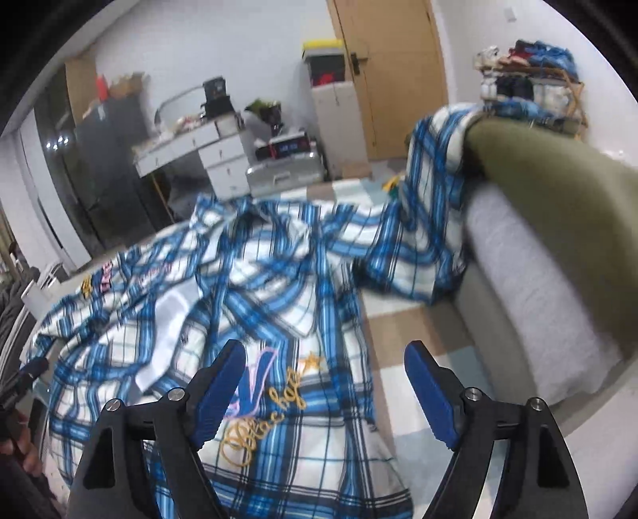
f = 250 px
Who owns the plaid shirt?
The photo can't show who owns the plaid shirt.
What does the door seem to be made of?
The door seems to be made of wood.
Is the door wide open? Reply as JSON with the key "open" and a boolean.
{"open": false}
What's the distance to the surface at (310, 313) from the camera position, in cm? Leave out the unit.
25.2
